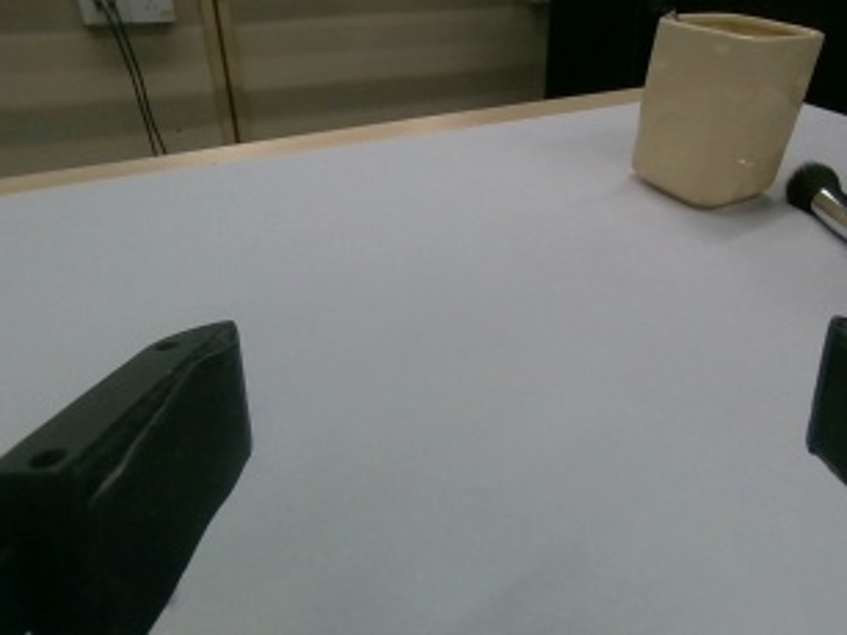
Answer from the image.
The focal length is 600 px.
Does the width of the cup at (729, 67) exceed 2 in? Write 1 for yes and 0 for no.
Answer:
1
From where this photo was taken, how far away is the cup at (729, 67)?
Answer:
0.347 m.
